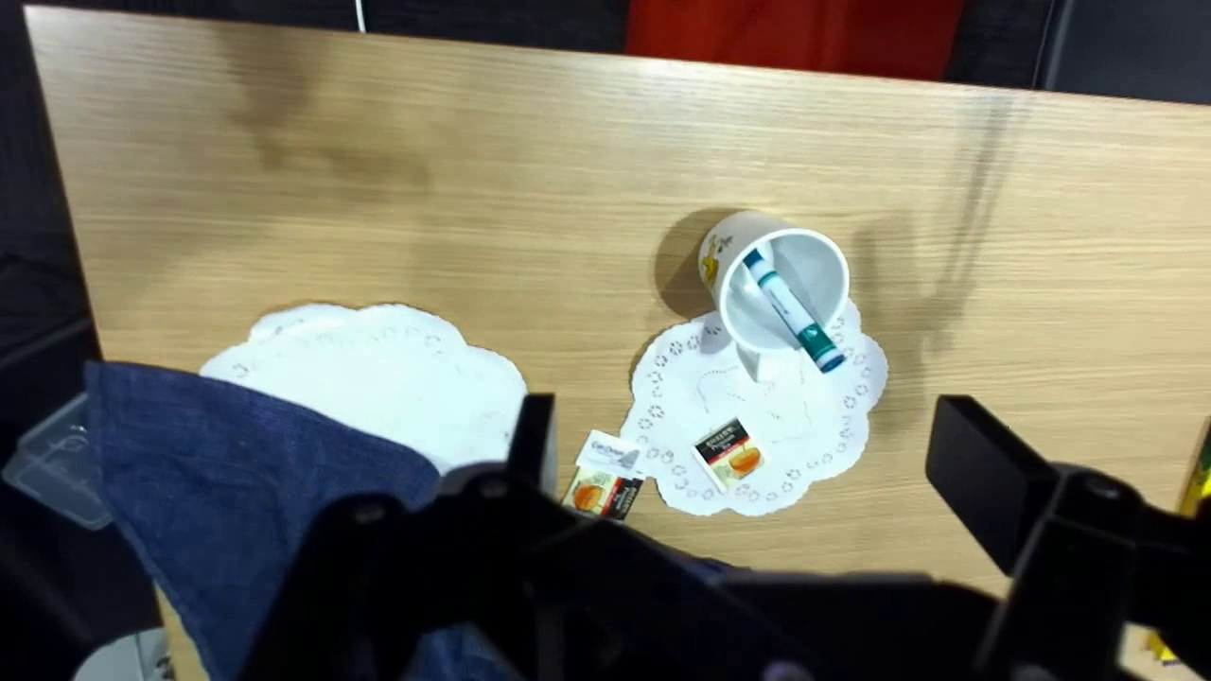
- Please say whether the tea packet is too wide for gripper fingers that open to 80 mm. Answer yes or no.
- No
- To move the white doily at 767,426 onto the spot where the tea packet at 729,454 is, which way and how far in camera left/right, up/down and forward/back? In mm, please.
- Left 34 mm, down 27 mm, forward 4 mm
